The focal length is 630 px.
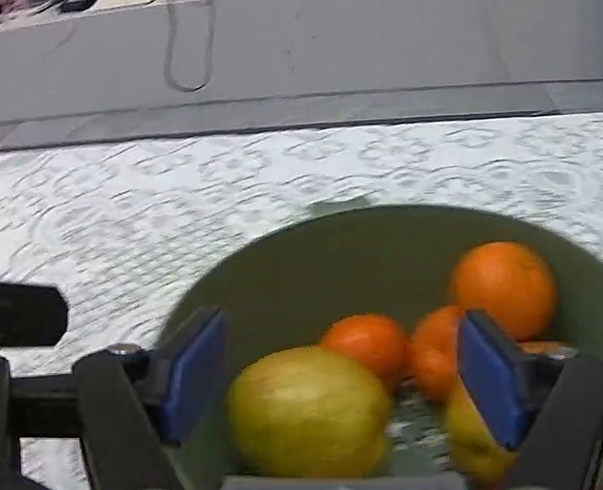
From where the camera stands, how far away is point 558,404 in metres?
0.079

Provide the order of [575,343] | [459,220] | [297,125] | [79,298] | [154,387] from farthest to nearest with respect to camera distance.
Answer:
[297,125]
[79,298]
[459,220]
[575,343]
[154,387]

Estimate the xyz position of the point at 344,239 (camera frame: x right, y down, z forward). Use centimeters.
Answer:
(2.1, -0.3, 31.6)

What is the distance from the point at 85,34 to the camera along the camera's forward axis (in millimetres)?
1730

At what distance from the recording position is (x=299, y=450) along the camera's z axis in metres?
0.242

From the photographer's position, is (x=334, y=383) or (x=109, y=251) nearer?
(x=334, y=383)

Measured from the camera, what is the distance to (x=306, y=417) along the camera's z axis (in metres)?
0.245

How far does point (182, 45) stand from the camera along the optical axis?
68.07 inches

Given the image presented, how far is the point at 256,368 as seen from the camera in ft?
0.884

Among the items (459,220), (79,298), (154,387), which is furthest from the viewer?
(79,298)

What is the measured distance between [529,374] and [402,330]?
0.216 meters

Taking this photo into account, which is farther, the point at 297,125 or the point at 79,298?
the point at 297,125

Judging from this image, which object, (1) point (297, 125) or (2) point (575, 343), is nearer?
(2) point (575, 343)

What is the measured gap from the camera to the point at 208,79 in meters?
1.777

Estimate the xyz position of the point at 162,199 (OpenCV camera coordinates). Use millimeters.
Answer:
(-115, -36, 522)

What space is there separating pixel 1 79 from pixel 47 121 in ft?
0.680

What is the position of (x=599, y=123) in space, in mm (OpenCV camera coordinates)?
(277, -109, 545)

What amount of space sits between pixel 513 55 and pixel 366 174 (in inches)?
52.86

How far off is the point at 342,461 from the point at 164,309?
0.194m

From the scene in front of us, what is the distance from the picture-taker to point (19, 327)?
160 millimetres

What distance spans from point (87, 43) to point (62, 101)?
0.214 meters

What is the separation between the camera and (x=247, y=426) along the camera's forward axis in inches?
9.97
